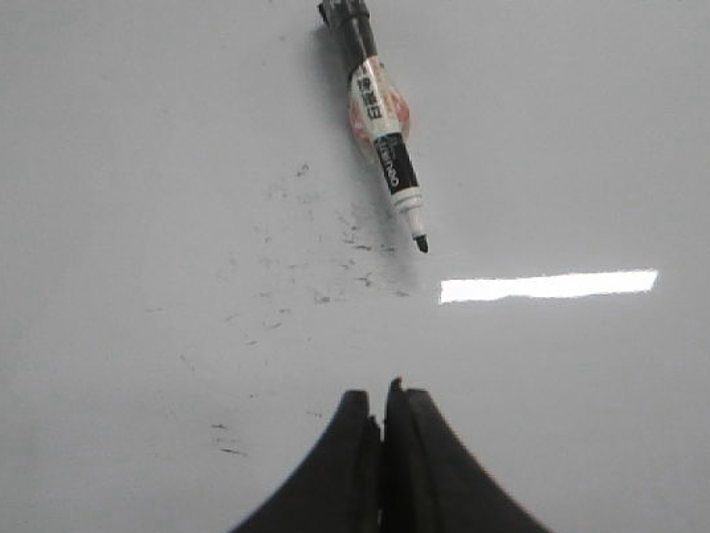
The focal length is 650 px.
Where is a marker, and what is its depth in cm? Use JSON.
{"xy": [378, 105], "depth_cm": 30.7}
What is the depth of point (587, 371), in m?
0.319
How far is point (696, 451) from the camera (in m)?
0.315
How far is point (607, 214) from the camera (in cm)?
32.6
